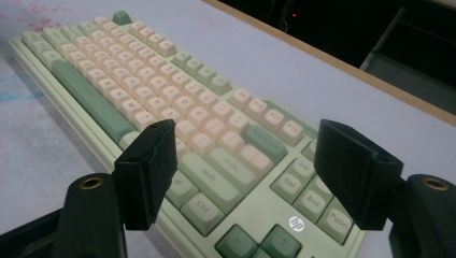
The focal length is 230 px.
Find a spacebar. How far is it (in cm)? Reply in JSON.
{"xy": [110, 119], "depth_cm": 18.2}
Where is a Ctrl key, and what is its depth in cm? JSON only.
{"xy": [200, 211], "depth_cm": 14.2}
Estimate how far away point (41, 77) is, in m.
0.21
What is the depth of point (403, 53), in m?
1.32
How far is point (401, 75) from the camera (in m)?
1.37
